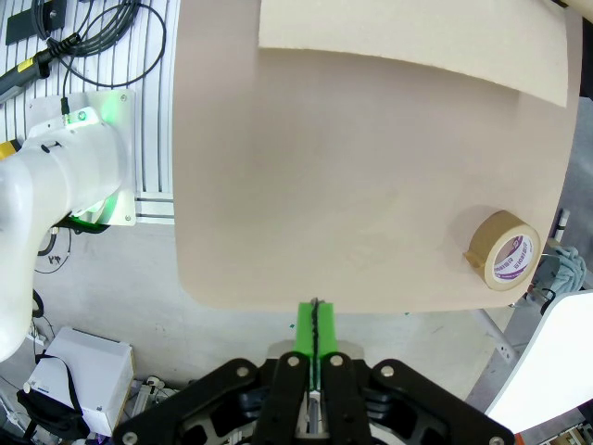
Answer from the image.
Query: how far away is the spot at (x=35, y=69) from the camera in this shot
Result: 38 cm
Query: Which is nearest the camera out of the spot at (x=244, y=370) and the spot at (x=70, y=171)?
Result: the spot at (x=244, y=370)
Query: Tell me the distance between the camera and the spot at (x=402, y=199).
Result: 42 cm
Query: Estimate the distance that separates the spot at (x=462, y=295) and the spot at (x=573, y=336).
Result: 50 cm
